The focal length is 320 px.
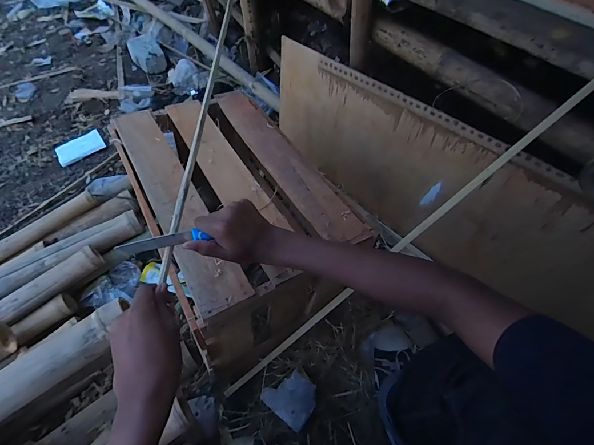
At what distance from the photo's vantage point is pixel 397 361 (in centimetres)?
71.1

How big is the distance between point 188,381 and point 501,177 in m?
0.84

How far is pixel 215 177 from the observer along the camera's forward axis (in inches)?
26.08

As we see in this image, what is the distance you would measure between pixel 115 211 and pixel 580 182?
3.865 ft

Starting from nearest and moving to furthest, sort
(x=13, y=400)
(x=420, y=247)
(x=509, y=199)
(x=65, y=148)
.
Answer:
(x=13, y=400)
(x=509, y=199)
(x=420, y=247)
(x=65, y=148)

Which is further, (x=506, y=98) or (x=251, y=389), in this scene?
(x=251, y=389)

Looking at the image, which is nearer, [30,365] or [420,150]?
[30,365]

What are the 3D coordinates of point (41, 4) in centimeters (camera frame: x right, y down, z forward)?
(-162.6, -139.0, 202.2)

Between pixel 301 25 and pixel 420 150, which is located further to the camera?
pixel 301 25

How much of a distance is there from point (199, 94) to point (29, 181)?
724 mm

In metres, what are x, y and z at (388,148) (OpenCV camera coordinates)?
(0.233, -0.190, 0.809)

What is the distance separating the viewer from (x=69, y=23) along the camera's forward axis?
1879 millimetres

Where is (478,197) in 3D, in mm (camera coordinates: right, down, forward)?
(394, -54, 688)

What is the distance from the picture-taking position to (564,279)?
649 millimetres

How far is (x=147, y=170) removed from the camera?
64.0 centimetres

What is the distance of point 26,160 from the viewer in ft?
4.18

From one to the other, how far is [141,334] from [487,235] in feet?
2.35

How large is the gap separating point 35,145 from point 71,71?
0.50 meters

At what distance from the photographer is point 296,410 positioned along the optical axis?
2.274 feet

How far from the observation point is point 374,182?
2.971ft

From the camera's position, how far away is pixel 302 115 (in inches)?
40.20

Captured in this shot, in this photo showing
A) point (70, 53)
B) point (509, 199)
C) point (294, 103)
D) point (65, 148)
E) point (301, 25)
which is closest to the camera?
point (509, 199)

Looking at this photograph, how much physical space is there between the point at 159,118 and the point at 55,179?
703 mm
